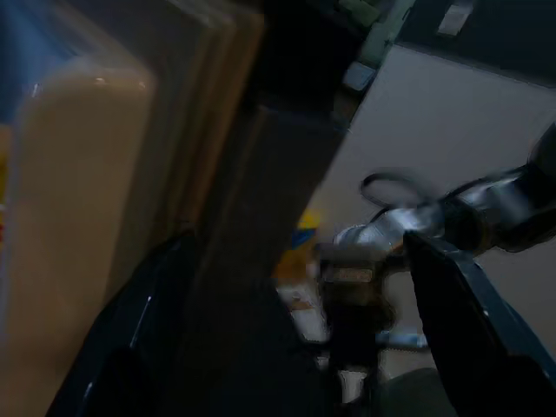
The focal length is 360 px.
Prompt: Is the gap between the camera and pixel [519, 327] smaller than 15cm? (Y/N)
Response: Y

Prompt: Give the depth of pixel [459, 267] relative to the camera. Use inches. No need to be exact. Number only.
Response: 3

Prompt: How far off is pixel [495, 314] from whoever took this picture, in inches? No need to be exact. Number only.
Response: 3

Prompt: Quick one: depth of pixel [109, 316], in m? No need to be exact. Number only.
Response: 0.07

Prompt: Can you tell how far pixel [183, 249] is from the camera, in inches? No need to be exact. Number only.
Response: 4

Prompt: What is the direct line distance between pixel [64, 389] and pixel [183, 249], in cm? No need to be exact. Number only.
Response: 4

